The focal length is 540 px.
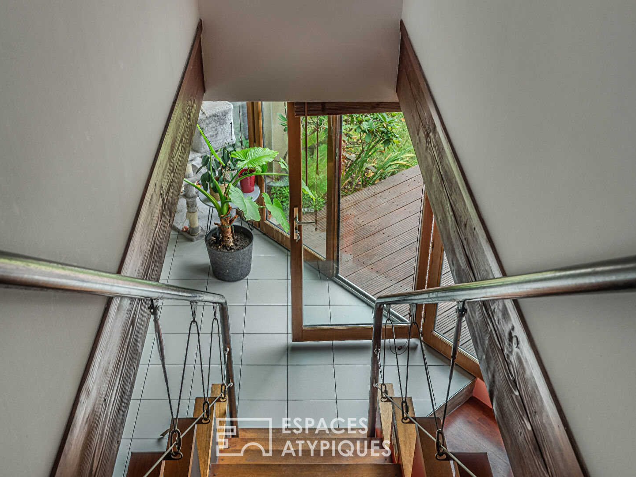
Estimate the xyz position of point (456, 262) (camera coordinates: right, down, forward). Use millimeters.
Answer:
(471, 82, 1855)

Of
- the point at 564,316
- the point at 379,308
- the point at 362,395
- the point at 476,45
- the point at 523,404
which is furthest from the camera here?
the point at 362,395

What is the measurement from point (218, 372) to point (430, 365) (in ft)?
4.74

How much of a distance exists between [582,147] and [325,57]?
2080 mm

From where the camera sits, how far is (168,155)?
1.98 metres

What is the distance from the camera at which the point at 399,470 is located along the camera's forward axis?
2.19 m

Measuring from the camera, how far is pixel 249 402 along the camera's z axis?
3.46 meters

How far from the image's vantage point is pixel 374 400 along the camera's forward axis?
274 centimetres

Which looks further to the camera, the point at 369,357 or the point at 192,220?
the point at 192,220

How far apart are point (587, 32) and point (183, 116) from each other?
1682 mm

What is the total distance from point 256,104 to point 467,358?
255 centimetres

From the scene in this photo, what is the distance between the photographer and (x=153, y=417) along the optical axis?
3309 mm

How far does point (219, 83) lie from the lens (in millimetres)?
2954

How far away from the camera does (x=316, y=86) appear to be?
3.01 meters

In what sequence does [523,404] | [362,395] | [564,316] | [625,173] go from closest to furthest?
[625,173]
[564,316]
[523,404]
[362,395]

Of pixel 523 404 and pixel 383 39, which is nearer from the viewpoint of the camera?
pixel 523 404

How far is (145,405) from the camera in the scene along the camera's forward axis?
3.39 m

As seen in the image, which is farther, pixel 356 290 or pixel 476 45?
pixel 356 290

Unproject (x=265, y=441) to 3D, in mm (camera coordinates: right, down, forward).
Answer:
(-285, 1100, 2919)

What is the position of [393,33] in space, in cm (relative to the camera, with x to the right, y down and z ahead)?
(39, -107, 282)

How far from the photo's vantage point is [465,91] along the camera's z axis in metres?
1.79

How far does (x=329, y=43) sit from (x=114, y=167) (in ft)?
5.90

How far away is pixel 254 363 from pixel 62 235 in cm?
284
